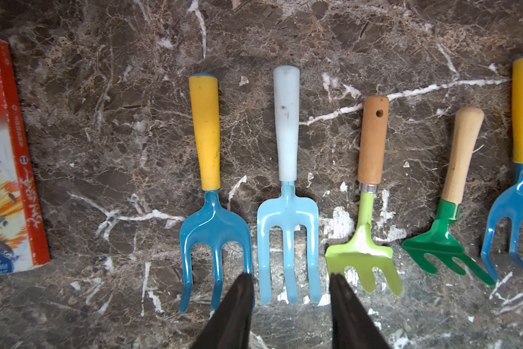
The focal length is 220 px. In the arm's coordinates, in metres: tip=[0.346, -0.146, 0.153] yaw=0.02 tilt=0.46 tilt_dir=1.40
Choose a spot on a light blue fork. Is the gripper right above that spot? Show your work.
Light blue fork: at (287, 212)
Going straight down, the gripper lands at: (278, 210)
Offset right in the image ~ 0.009 m
Offset up in the image ~ -0.002 m
Image right, in the arm's axes = (cos(yaw), sin(yaw)) = (cos(0.02), sin(0.02)) = (1.000, 0.020)
Image up, in the arm's axes = (-sin(yaw), cos(yaw)) = (-0.020, 1.000)
Move = offset right * image right + offset up * image up = 0.009 * (1.000, 0.020) + (-0.002) * (-0.020, 1.000) = (0.009, -0.002) m
New position = tip + move = (0.346, -0.146) + (0.009, -0.002) = (0.355, -0.148) m
Distance to move = sqrt(0.009**2 + (-0.002)**2) = 0.009 m
Lined up (within 0.02 m)? 0.009 < 0.02, so yes
